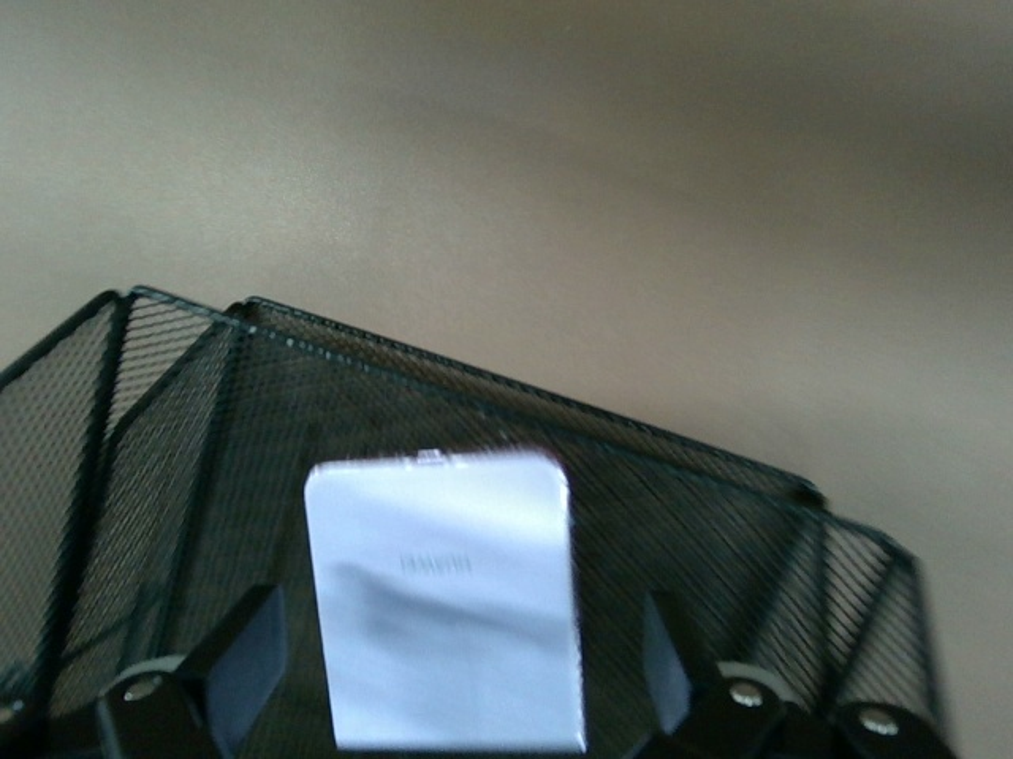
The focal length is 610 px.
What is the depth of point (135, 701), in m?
0.10
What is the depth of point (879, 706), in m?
0.10
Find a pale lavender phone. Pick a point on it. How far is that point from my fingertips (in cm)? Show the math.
Where the fingertips would meet: at (470, 604), depth ≈ 16.4 cm
Pale lavender phone: at (445, 619), depth ≈ 16.9 cm
Forward = object depth - fingertip depth = 16.9 - 16.4 = 0.5 cm
Right of the fingertips ≈ -0.7 cm
Down from the fingertips ≈ 0.6 cm
Distance = √(forward² + right² + down²) = √(0.5² + (-0.7)² + 0.6²) = 1.0 cm
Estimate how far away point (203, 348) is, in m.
0.24
